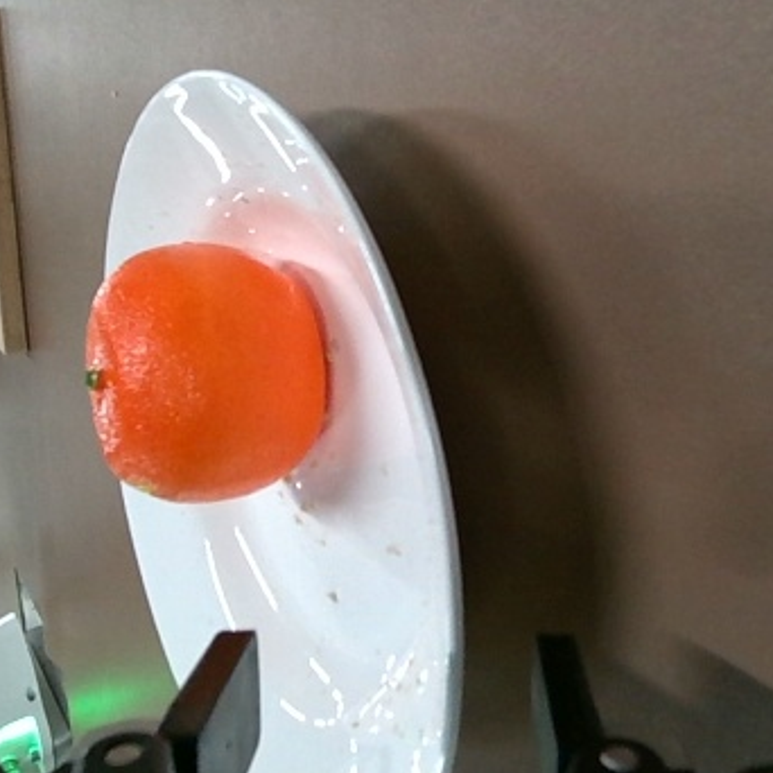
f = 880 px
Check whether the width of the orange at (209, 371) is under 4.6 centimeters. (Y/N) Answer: N
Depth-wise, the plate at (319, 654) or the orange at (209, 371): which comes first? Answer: The orange
